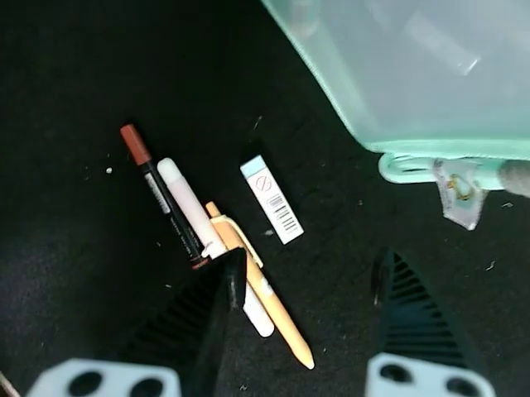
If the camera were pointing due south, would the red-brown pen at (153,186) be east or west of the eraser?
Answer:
east
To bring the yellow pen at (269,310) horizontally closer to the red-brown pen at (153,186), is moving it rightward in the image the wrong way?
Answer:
yes
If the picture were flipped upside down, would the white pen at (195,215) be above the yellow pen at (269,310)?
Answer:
no
